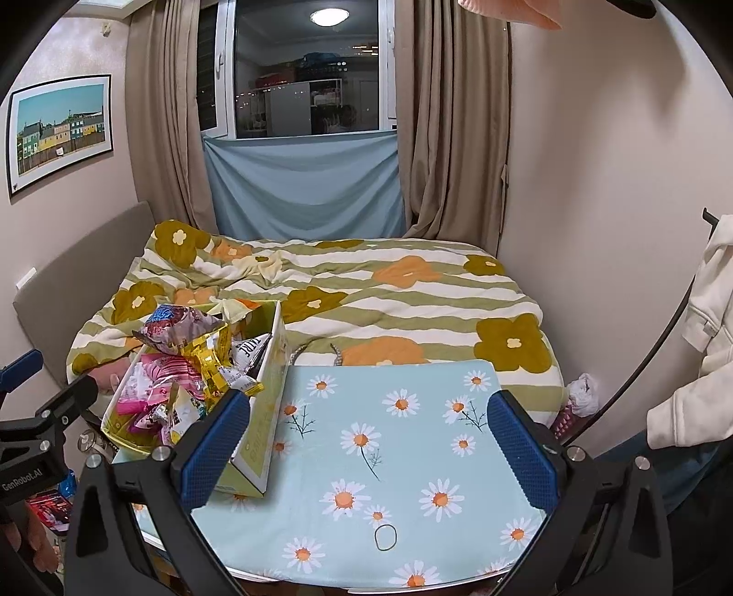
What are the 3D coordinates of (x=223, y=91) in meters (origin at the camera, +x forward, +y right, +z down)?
(1.071, -0.822, -1.271)

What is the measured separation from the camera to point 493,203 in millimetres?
1338

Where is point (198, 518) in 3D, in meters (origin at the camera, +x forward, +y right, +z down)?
(0.270, -0.244, 0.299)

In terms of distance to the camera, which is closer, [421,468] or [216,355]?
[216,355]

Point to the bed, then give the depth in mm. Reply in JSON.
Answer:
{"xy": [366, 284], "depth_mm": 1091}

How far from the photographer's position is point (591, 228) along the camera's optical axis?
0.719m

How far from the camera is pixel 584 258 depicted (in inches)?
30.60

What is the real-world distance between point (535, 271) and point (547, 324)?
0.853 ft

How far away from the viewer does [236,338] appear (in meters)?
0.387

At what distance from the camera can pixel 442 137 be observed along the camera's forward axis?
3.704 ft

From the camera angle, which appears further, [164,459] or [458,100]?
[458,100]

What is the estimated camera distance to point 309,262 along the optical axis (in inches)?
47.97

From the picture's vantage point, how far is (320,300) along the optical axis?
1006mm

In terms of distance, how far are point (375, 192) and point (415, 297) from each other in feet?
2.762

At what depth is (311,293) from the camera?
3.427 ft

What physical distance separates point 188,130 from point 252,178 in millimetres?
509

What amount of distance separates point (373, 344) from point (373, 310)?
0.147 metres

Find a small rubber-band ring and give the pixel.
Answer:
[385,536]

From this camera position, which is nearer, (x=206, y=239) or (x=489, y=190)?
(x=206, y=239)
